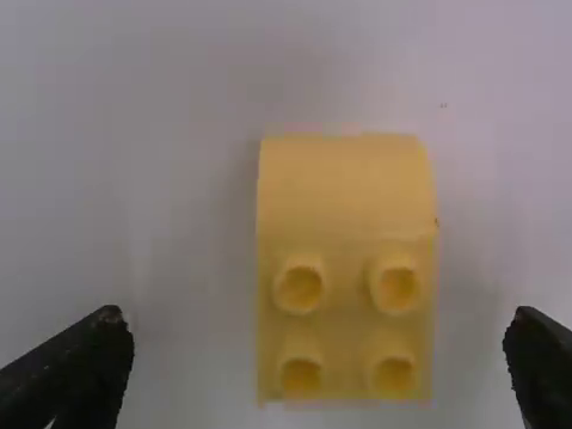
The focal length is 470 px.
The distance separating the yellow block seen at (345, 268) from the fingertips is 1.2 in.
